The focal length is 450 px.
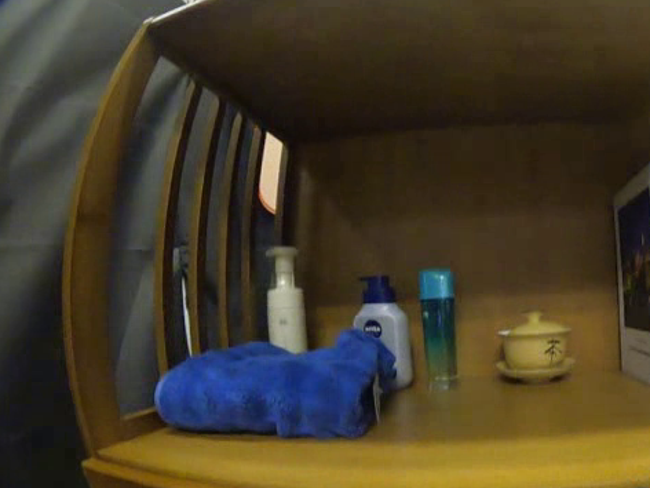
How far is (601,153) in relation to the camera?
19.61 inches

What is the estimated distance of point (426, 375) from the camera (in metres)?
0.503

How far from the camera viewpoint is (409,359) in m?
0.485

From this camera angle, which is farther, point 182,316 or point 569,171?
point 569,171

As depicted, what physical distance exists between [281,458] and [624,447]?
21.5 centimetres

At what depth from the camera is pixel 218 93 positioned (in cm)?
47.8

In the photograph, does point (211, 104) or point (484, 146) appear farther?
point (484, 146)

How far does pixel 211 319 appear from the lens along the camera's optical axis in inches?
17.85

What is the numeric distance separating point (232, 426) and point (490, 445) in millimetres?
186

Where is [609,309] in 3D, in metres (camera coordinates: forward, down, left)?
(0.458, 0.085, -0.338)

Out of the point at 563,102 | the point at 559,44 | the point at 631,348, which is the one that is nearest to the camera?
the point at 559,44

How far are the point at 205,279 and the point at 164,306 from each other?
0.253 feet

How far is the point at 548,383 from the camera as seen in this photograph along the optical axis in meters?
0.398

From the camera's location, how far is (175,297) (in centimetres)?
40.3

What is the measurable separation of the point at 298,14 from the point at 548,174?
383 mm

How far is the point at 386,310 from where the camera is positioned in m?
0.485

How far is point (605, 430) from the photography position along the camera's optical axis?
222 mm

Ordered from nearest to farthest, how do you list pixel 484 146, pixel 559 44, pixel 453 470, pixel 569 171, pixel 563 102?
pixel 453 470
pixel 559 44
pixel 563 102
pixel 569 171
pixel 484 146

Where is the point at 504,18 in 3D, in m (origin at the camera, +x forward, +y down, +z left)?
(0.331, -0.233, -0.125)

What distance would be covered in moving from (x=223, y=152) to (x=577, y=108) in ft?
1.363

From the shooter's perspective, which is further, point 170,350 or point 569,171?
point 569,171

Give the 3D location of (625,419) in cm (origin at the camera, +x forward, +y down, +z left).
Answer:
(23.5, 13.9, -19.9)

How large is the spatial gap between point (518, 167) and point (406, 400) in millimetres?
358
